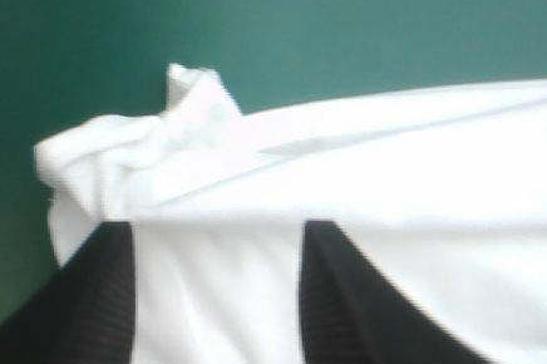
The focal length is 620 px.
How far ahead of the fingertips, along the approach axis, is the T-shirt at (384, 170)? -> 15.7 cm forward.
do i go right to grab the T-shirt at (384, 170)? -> Yes.
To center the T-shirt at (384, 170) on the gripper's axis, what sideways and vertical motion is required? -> 7.8 cm right; 6.0 cm down.
